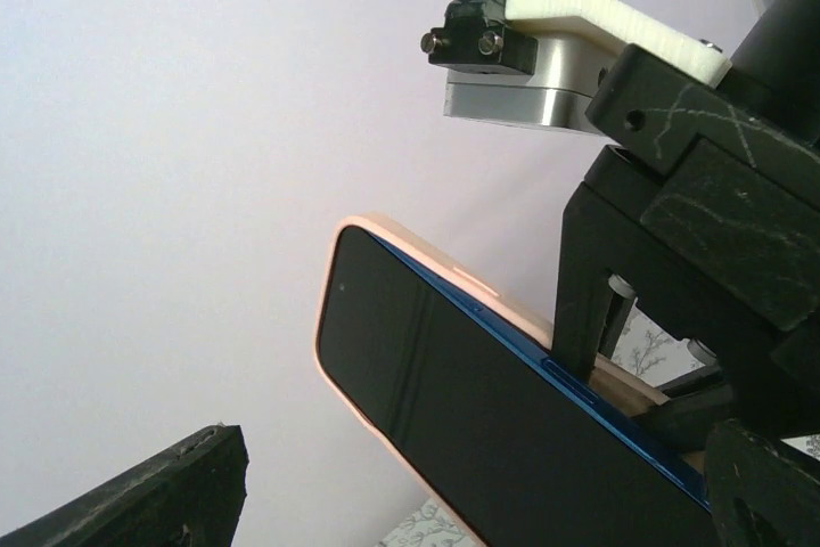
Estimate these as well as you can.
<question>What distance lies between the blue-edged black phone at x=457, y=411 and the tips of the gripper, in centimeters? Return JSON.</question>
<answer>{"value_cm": 5.6}</answer>
